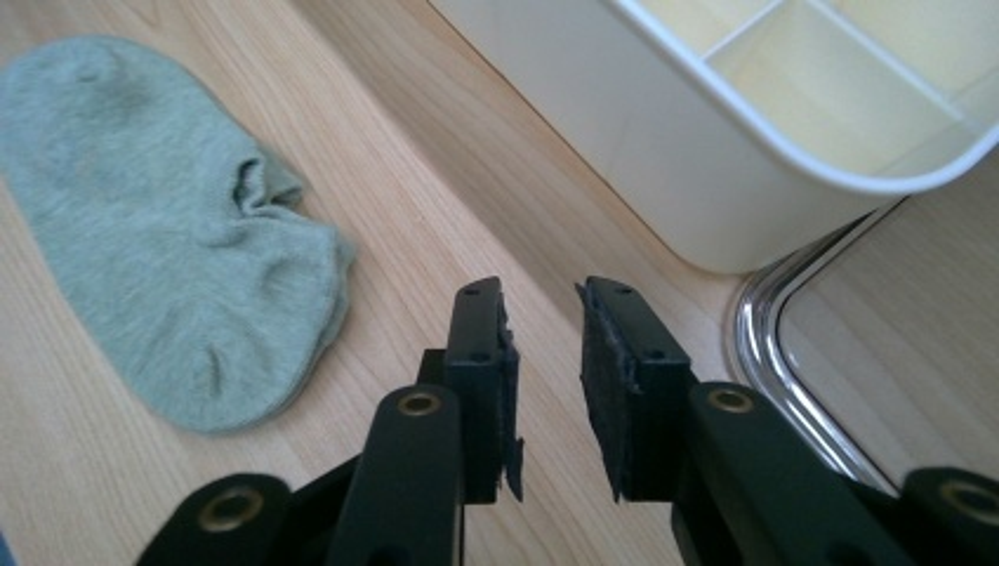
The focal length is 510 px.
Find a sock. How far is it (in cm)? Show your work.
Pixel: (166, 225)
Opposite edges: (66, 297), (262, 146)
Size in the image = √((262 - 66)² + (297 - 146)²) = 247 px
Real size ≈ 8.2 cm
Distance = focal length · real size / size in the image = 510 · 8.2 / 247 = 16.9 cm
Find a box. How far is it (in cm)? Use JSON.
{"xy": [660, 130], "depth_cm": 13.0}
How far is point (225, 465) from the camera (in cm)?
15.8
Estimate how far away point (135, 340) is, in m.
0.164
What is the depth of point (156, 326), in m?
0.165
